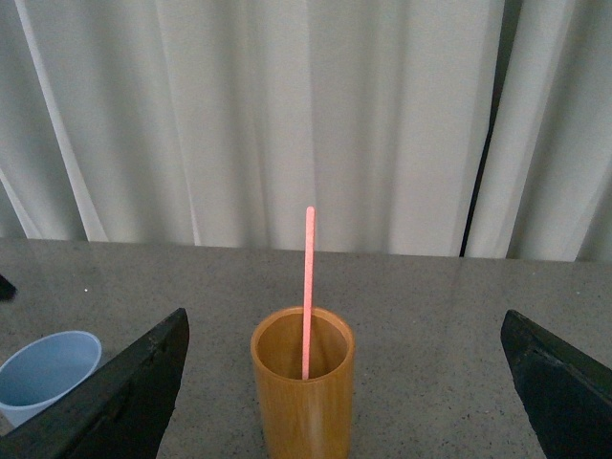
How far must the jaws travel forward to reach the level of the pinkish-orange chopstick in cm? 16.4 cm
If I want the jaws centered on the pinkish-orange chopstick vertically in the wrist view, how far up or down do I go in cm? Down by 15.3 cm
